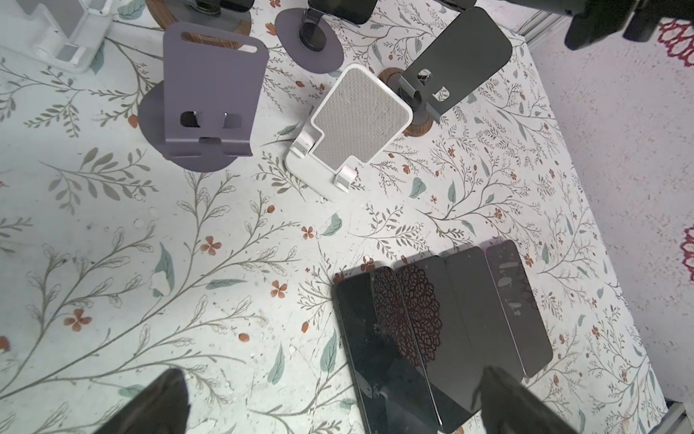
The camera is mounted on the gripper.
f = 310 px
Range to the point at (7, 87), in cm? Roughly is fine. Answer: 20 centimeters
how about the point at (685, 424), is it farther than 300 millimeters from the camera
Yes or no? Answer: yes
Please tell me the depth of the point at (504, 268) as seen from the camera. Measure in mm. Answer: 403 millimeters
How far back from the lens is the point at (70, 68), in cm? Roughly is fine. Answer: 21 centimeters
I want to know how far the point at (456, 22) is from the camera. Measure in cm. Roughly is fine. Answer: 30 centimeters
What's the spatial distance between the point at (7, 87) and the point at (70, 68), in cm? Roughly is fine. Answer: 4 centimeters
